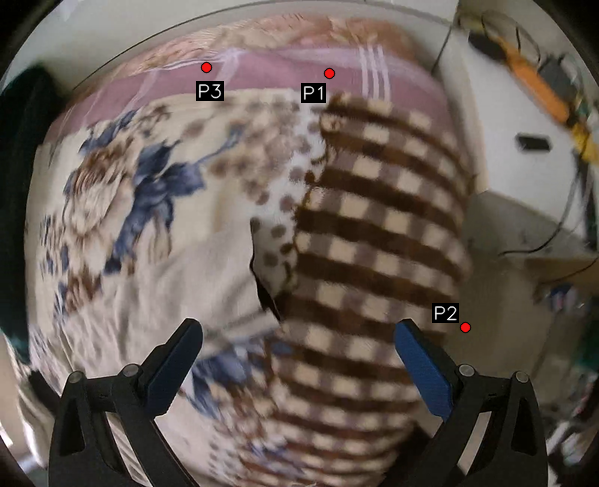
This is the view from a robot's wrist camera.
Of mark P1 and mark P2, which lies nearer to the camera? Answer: mark P1
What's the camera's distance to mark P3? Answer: 23 centimetres
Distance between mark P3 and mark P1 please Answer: 18 centimetres
